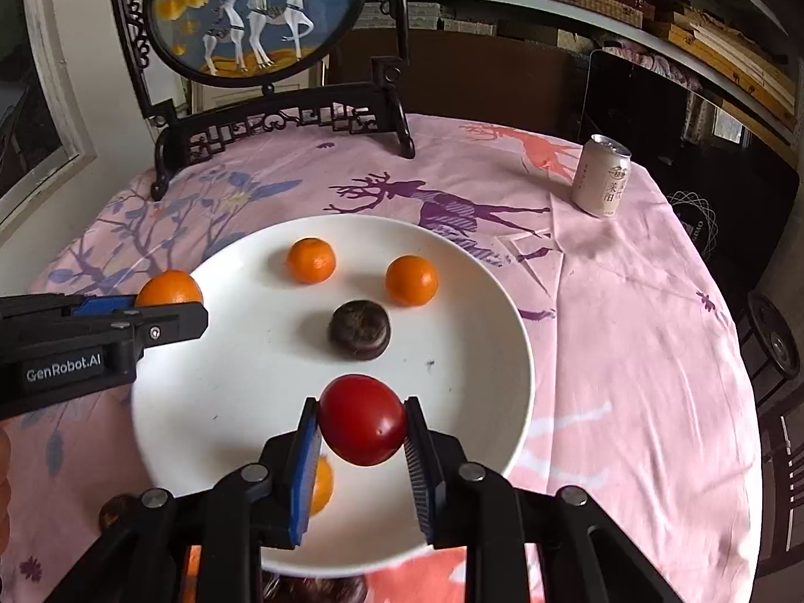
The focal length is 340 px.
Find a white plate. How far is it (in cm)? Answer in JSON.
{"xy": [209, 399], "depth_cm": 20.9}
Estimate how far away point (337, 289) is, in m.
0.262
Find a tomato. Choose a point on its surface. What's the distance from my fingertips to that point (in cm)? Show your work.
Where the fingertips would meet: pixel (367, 416), depth ≈ 12.9 cm
Tomato: pixel (361, 414), depth ≈ 10.4 cm
Forward = object depth − fingertip depth = 10.4 − 12.9 = -2.5 cm
Right of the fingertips ≈ -0.2 cm
Down from the fingertips ≈ -0.8 cm
Straight-line distance = √(forward² + right² + down²) = √((-2.5)² + (-0.2)² + (-0.8)²) = 2.6 cm
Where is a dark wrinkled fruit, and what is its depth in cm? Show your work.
Pixel: (361, 326)
Edges: (329, 329), (390, 329)
Apparent span = 390 − 329 = 61 px
Actual span ≈ 3.9 cm
Distance from the camera = focal length × actual span / apparent span = 340 × 3.9 / 61 = 21.7 cm
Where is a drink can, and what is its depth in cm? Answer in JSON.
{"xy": [603, 172], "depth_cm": 28.6}
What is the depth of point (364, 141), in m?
0.456
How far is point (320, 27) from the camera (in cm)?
33.1
